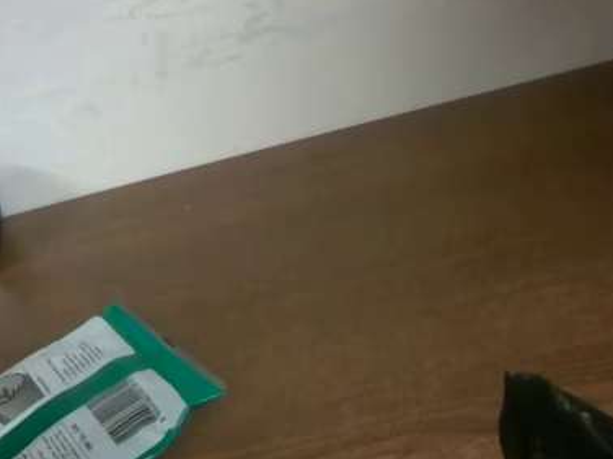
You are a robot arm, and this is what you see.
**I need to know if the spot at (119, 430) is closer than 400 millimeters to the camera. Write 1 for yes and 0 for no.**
1

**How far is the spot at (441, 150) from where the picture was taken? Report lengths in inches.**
22.0 inches

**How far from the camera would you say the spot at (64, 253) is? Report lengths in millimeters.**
499 millimeters

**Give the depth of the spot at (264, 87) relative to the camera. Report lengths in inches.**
23.5 inches

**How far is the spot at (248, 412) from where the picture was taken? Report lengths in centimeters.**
31.2 centimeters

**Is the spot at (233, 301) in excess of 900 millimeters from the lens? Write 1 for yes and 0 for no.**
0

